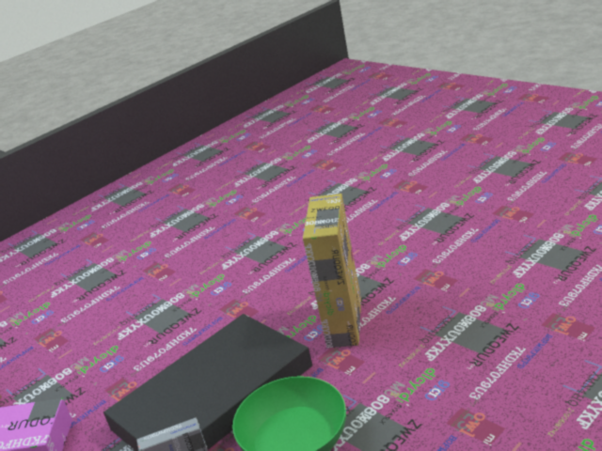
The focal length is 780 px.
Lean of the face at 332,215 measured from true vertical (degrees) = 90
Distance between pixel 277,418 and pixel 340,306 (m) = 0.15
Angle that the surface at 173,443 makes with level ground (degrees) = 89
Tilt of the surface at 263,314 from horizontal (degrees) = 0
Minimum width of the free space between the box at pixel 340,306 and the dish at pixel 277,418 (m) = 0.08
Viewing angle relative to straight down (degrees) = 60
